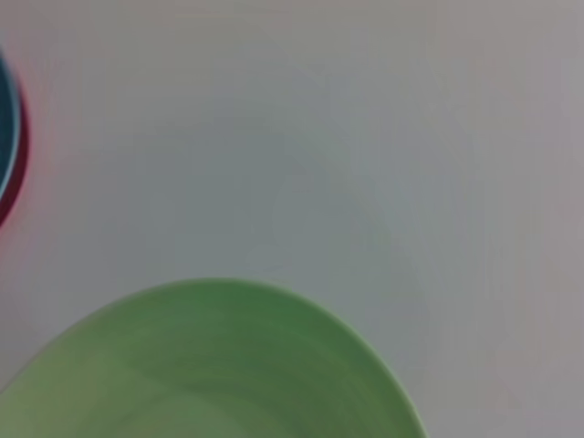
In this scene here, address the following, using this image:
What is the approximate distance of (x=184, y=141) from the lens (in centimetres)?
35.9

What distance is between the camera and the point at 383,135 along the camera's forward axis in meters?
0.372

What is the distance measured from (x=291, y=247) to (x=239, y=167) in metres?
0.063

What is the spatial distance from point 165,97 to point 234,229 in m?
0.097

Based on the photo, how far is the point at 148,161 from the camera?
13.99 inches

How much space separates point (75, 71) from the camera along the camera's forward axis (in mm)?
355

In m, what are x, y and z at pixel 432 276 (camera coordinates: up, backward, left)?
(-0.037, -0.368, -0.090)

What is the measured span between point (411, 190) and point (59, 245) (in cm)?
22.8

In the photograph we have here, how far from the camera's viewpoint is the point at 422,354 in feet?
1.187

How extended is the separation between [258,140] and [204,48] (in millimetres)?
69

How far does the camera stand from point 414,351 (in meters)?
0.361

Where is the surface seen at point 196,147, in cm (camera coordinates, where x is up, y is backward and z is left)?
(4.7, -35.9, 6.6)

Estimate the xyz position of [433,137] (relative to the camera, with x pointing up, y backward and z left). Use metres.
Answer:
(0.056, -0.376, -0.092)

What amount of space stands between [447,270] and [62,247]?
247 mm

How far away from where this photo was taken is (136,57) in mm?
359

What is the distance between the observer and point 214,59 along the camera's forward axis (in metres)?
0.364

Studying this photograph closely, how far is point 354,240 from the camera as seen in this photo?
14.38 inches

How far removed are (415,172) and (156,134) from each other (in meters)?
0.173
